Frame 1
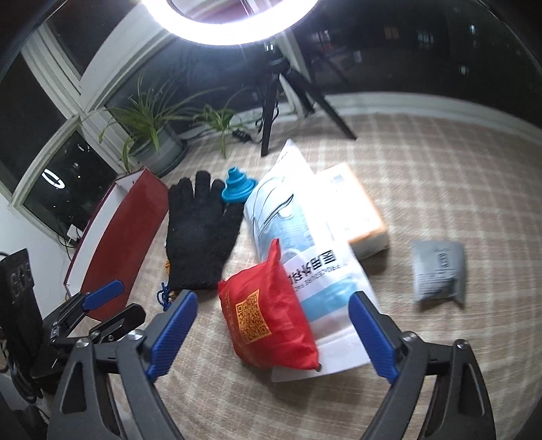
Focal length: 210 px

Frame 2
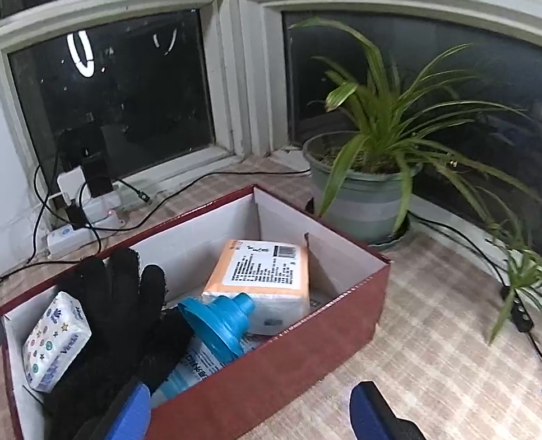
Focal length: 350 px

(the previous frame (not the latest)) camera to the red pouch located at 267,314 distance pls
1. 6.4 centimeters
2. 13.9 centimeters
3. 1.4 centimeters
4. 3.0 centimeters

2

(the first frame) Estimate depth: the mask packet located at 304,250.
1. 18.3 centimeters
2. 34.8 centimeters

1

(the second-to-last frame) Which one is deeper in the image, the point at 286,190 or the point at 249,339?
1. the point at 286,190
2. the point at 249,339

1

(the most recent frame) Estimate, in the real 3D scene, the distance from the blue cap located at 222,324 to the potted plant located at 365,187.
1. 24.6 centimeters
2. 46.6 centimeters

1

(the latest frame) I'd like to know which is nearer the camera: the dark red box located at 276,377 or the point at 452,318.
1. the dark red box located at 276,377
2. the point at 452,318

1

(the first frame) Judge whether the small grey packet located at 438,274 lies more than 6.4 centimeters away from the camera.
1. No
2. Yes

2

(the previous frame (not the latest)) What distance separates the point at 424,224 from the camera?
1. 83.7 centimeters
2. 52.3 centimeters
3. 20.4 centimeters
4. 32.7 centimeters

3

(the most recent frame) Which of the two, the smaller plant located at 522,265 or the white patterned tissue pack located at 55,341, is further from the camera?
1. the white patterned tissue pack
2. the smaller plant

2

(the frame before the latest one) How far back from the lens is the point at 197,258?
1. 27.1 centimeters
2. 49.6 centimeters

1

